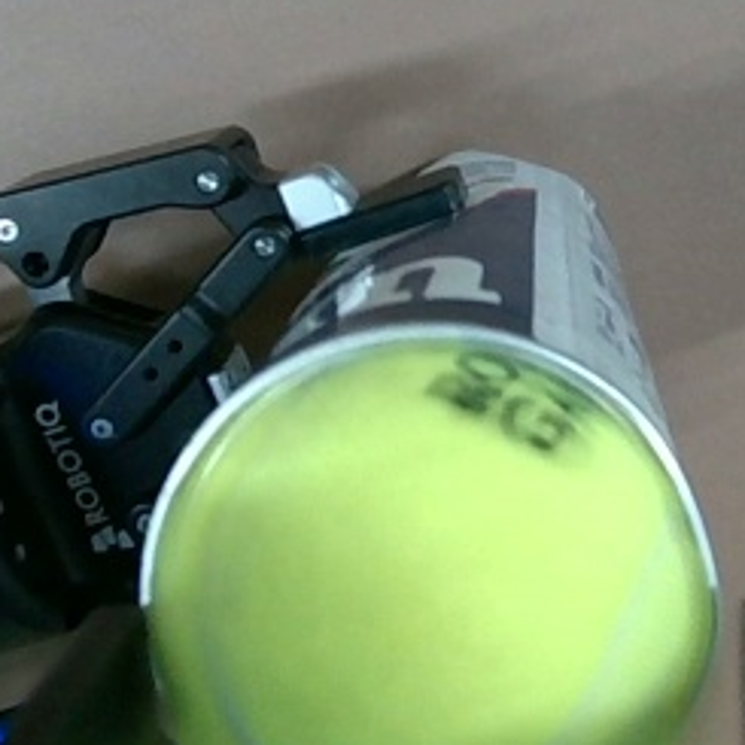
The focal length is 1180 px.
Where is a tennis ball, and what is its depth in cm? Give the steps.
Location: (430, 582)
Endpoints: (156, 659), (712, 600)
Apparent span = √((712 − 156)² + (659 − 600)²) = 559 px
Actual span ≈ 6.9 cm
Depth = focal length × actual span ÷ apparent span = 1180 × 6.9 ÷ 559 = 14.6 cm
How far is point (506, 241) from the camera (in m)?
0.215
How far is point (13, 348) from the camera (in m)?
0.273
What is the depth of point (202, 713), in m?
0.146
